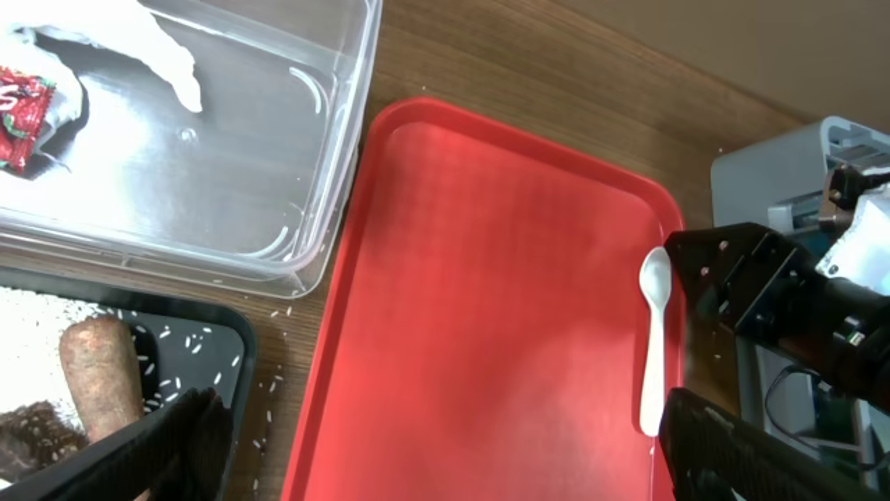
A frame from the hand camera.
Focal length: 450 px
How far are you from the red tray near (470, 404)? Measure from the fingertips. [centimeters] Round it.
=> 25 cm
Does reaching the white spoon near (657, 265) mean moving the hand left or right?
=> right
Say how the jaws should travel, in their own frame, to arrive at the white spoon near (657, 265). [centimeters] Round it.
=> right 19 cm, down 12 cm and forward 29 cm
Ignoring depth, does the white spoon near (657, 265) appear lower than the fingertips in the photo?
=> no
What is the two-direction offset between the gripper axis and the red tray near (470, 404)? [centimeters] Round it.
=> right 2 cm and down 17 cm
